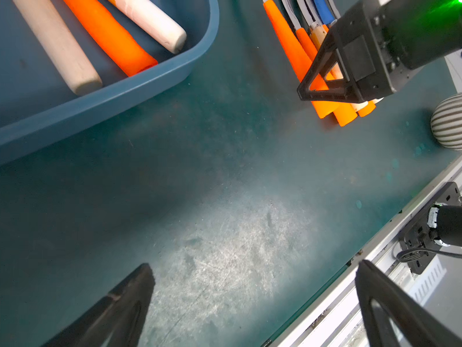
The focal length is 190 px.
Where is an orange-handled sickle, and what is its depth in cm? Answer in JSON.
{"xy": [112, 38], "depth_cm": 17.8}
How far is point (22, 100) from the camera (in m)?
0.162
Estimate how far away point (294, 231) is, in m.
0.250
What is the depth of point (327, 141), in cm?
28.8
